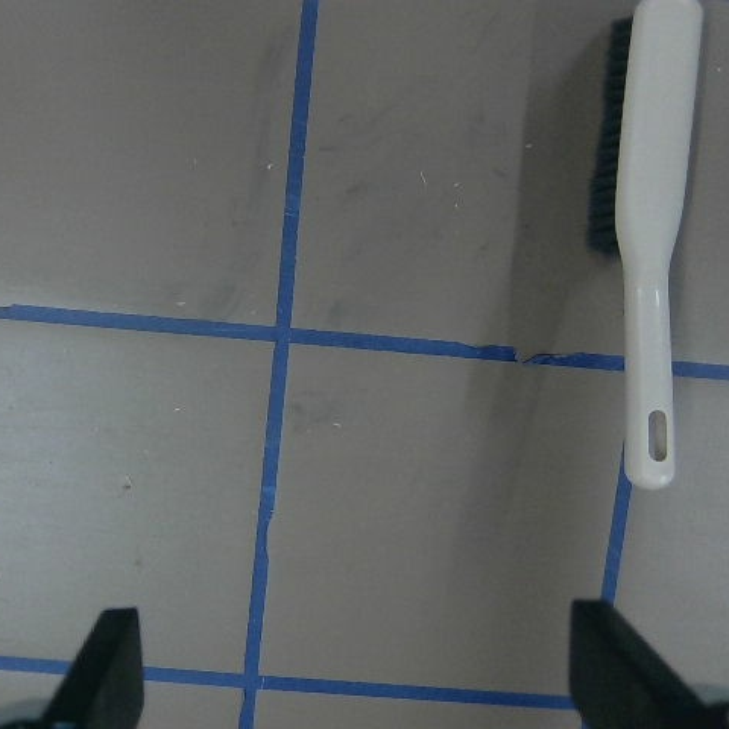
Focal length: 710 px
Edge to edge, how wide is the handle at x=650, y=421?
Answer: The estimated width of the handle at x=650, y=421 is 24 mm.
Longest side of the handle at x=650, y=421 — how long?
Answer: Tip to tip, the handle at x=650, y=421 measures about 114 mm.
